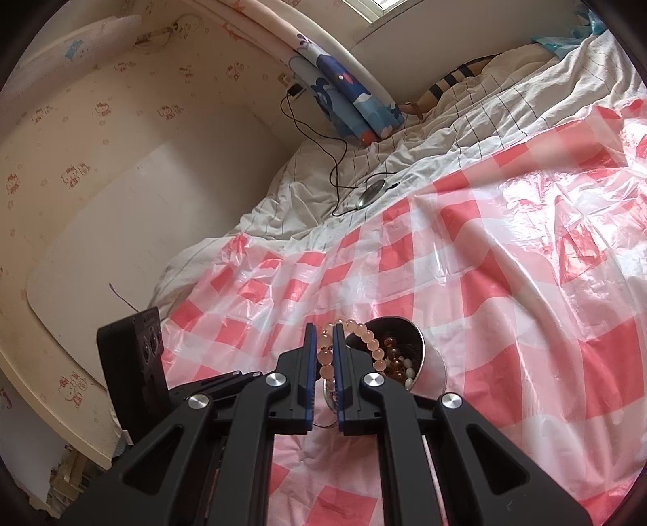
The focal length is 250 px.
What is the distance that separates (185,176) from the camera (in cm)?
82.2

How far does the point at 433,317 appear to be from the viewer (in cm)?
23.2

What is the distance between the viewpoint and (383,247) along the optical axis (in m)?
0.380

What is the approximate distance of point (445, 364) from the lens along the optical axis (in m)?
0.186

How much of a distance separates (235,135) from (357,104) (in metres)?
0.632

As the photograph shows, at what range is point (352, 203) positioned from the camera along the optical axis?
2.190ft

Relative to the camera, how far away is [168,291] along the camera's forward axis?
49.4 cm

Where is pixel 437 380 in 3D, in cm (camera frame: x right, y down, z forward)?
(8.6, 8.3, 16.4)

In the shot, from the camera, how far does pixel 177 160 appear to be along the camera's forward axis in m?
0.806

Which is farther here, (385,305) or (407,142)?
(407,142)

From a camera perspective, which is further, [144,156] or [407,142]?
[144,156]

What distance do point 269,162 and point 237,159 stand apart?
164 mm

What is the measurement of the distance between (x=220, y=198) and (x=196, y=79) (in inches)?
31.29

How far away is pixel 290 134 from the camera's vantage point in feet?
3.662

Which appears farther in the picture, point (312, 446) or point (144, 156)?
point (144, 156)

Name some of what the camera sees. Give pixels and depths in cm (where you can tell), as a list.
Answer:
- tilted cup [435,364]: 16.7 cm
- bracelet [366,338]

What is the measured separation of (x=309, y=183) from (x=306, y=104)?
0.480 m

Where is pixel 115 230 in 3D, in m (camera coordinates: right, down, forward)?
(-0.708, -0.139, 0.612)
